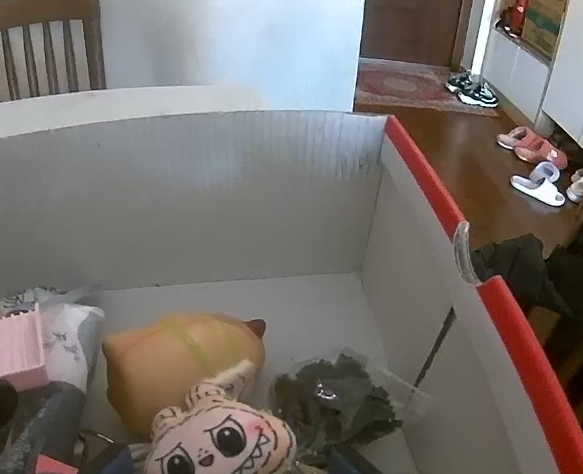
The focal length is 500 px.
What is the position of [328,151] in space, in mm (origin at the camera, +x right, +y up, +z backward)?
(19, 44, -252)

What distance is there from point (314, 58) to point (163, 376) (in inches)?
44.73

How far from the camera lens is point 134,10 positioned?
41.32 inches

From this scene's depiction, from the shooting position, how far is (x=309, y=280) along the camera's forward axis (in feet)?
0.984

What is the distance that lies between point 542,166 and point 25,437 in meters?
2.244

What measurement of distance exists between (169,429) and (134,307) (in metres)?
0.129

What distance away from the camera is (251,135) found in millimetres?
241

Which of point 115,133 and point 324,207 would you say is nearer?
point 115,133

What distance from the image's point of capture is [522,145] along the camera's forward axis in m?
2.151

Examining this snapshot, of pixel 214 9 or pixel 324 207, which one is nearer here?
pixel 324 207

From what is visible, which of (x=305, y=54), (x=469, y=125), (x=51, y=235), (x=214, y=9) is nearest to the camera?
(x=51, y=235)

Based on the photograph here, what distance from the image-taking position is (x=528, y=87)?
7.548 ft

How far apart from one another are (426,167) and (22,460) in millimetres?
195

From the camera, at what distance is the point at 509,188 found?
193.0 centimetres

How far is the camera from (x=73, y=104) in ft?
1.626

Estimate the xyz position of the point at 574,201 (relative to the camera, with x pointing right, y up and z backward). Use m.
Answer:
(1.200, 0.201, -1.891)

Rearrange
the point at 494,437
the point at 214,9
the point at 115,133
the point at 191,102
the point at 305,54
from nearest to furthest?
1. the point at 494,437
2. the point at 115,133
3. the point at 191,102
4. the point at 214,9
5. the point at 305,54

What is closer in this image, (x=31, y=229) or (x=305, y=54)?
(x=31, y=229)

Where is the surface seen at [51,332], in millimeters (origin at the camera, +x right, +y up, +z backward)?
(-92, -34, -174)

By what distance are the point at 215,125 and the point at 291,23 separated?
3.319 ft

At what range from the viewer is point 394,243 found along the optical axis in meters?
0.247

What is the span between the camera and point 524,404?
0.132 meters
